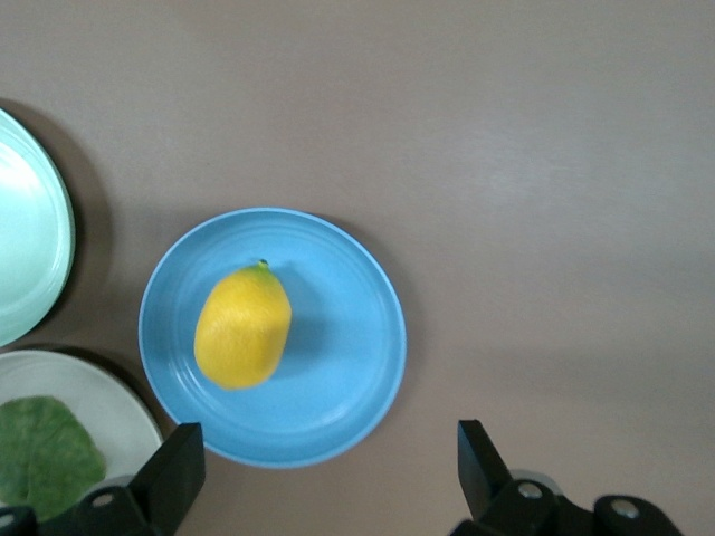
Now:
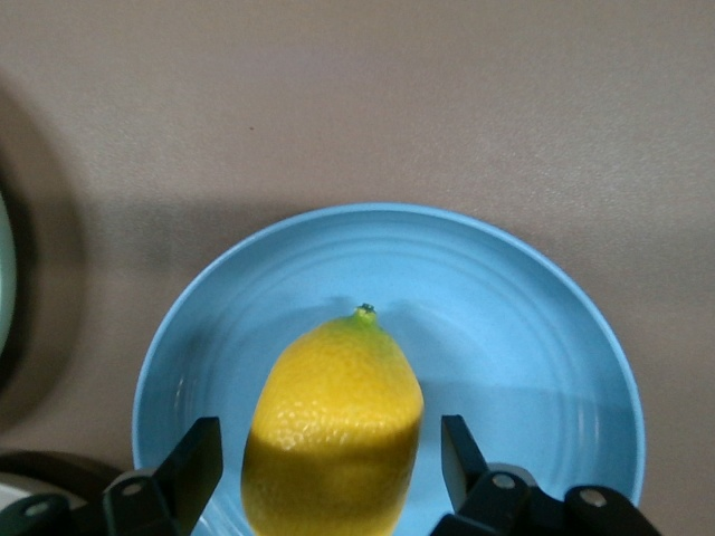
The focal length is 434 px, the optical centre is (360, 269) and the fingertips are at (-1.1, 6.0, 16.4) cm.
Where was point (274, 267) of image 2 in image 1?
[218, 240]
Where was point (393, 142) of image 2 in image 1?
[284, 174]
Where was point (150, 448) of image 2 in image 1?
[148, 340]
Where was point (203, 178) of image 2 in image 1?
[181, 190]
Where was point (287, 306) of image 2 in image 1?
[226, 262]
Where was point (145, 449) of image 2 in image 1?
[145, 341]
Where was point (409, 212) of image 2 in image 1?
[288, 213]
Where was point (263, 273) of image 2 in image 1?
[212, 243]
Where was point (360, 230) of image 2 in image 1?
[264, 221]
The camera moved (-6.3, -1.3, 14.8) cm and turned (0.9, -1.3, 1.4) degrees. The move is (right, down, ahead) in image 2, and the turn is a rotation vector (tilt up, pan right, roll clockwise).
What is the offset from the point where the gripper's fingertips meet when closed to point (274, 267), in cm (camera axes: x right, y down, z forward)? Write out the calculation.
Match in image 1: (218, 240)
Lens distortion: small
Without the rotation = (218, 240) rotated by (-0.9, 1.3, -1.4) degrees = (228, 250)
Parallax in x = 228 - 274 = -46 px
Pixels from centre = 228 - 360 = -132 px
Depth = (focal length * move right - pixels from centre * move ahead) / parallax = (434 * (-6.3) - (-132) * 14.8) / (-46) = (-2734.2 - (-1953.6)) / (-46) = -780.6 / (-46) = 17.0 cm
Right of the camera = (x - centre x) * depth / focal length = (274 - 360) * 17.0 / 434 = -3.4 cm
Down from the camera = (y - centre y) * depth / focal length = (267 - 269) * 17.0 / 434 = -0.1 cm
Offset = (right, down, depth) - fingertips = (-3.4, -0.1, 17.0) - (-1.1, 6.0, 16.4) = (-2.3, -6.1, 0.6) cm
Between the fingers? no
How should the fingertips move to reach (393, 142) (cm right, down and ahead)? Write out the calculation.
Match in image 1: (284, 174)
Lens distortion: small
Without the rotation = (284, 174) rotated by (-0.9, 1.3, -1.4) degrees = (292, 183)
Parallax in x = 292 - 393 = -101 px
Pixels from centre = 292 - 360 = -68 px
Depth = (focal length * move right - pixels from centre * move ahead) / parallax = (434 * (-6.3) - (-68) * 14.8) / (-101) = (-2734.2 - (-1006.4)) / (-101) = -1727.8 / (-101) = 17.1 cm
Right of the camera = (x - centre x) * depth / focal length = (393 - 360) * 17.1 / 434 = 1.3 cm
Down from the camera = (y - centre y) * depth / focal length = (142 - 269) * 17.1 / 434 = -5.0 cm
Offset = (right, down, depth) - fingertips = (1.3, -5.0, 17.1) - (-1.1, 6.0, 16.4) = (2.4, -11.0, 0.7) cm
Between the fingers? no
